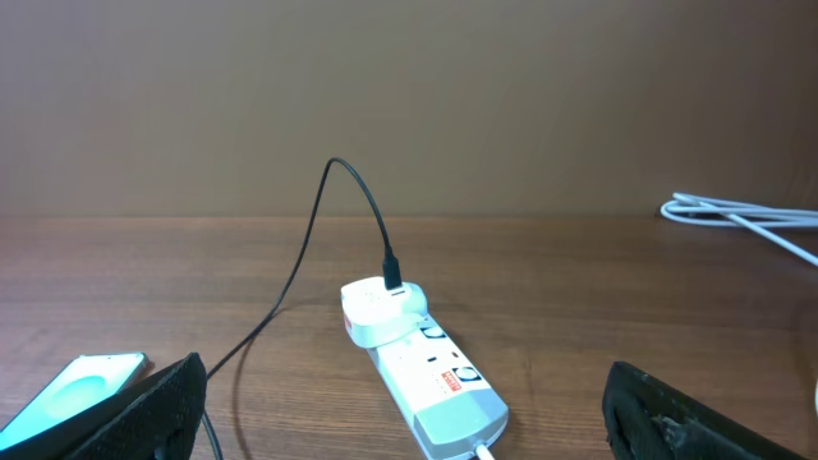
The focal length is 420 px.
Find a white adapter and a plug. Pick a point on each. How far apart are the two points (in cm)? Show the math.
White adapter: pixel (453, 408), depth ≈ 28.4 cm
Plug: pixel (385, 312), depth ≈ 33.6 cm
Difference in the image plane ≈ 7.4 cm
Depth difference = 33.6 - 28.4 = 5.2 cm
Total distance = sqrt(difference in the image plane^2 + depth difference^2) = sqrt(7.4^2 + 5.2^2) = 9.0 cm
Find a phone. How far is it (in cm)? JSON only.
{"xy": [95, 376], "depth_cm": 34.8}
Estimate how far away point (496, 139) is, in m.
0.593
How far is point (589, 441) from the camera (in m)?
0.284
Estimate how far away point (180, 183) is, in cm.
66.9
